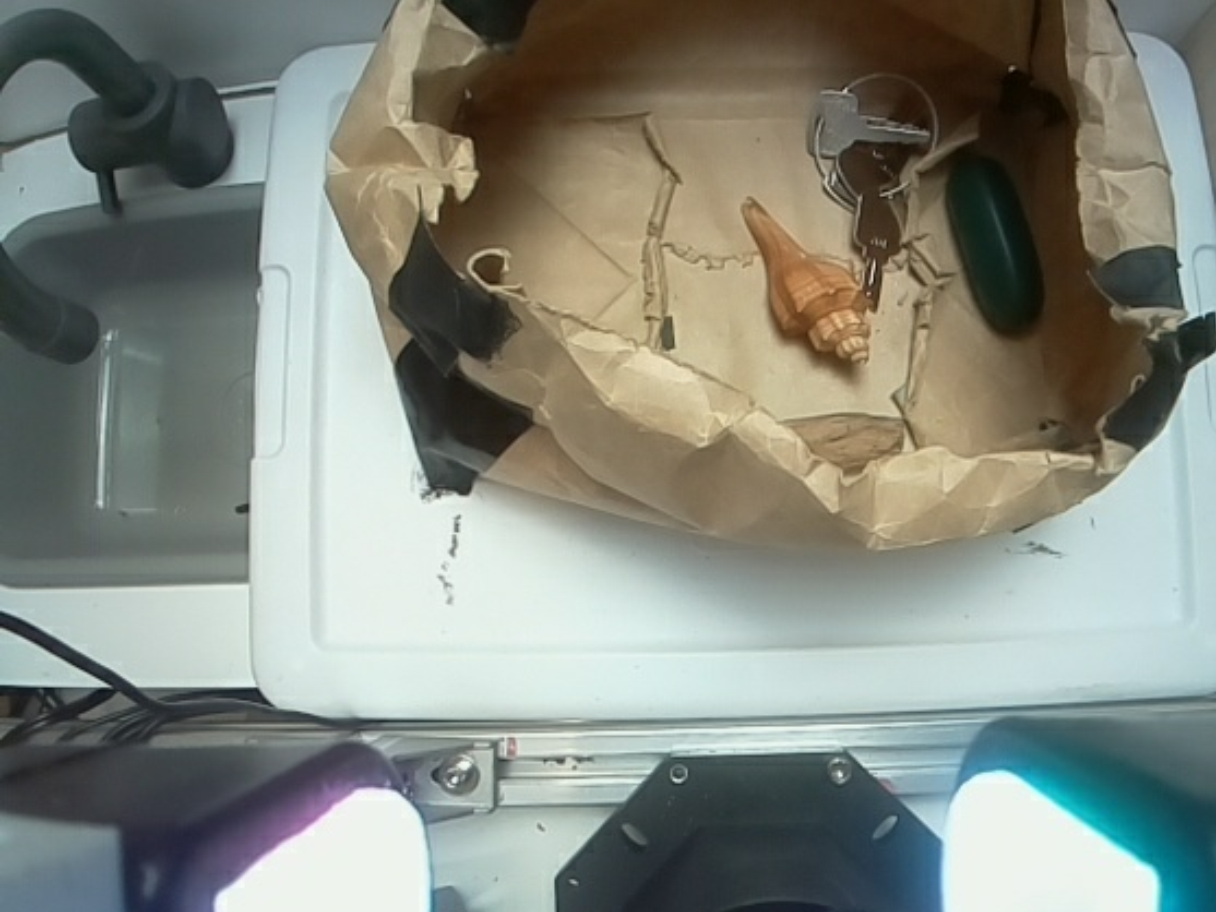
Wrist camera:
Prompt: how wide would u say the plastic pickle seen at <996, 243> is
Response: Roughly 2.9 cm.

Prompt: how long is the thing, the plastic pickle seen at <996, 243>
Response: Roughly 7.9 cm.

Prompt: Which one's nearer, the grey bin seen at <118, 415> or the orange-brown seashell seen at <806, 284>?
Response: The orange-brown seashell.

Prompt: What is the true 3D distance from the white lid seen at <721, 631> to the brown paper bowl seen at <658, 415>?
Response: Roughly 13.4 cm.

